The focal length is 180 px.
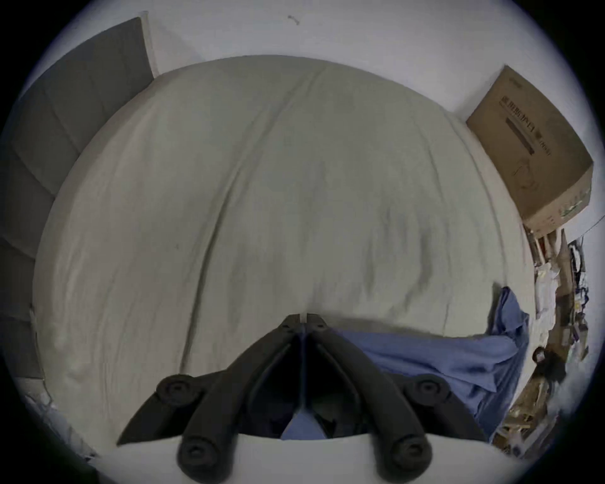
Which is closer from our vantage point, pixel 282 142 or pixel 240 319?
pixel 240 319

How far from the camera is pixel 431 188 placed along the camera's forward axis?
0.217m

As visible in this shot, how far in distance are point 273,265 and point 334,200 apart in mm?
91

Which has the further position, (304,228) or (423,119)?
(423,119)

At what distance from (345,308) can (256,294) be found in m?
0.076

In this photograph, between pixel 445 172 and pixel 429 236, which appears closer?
pixel 429 236

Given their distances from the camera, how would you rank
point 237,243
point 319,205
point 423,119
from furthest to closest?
point 423,119, point 319,205, point 237,243

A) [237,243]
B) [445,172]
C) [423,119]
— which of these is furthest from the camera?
[423,119]

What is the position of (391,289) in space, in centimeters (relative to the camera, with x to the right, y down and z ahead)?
(8.5, 4.5, 15.5)

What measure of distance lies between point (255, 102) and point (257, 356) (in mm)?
340

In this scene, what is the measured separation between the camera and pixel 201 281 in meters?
0.135

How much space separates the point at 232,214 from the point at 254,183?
4.1 centimetres

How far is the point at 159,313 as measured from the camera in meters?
0.118

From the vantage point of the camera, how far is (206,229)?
151mm

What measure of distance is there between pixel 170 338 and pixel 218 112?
0.312 meters

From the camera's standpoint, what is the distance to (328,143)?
0.213 m

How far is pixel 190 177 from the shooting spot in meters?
0.169

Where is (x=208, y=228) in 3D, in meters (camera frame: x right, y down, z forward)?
(-0.088, -0.013, 0.152)

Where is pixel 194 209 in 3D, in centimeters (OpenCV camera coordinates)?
(-10.8, -3.3, 15.6)

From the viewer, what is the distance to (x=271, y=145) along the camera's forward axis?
19.8 centimetres

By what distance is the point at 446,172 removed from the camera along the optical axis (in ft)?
0.809

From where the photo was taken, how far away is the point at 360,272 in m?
0.157

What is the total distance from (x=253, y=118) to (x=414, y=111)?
17.21 inches
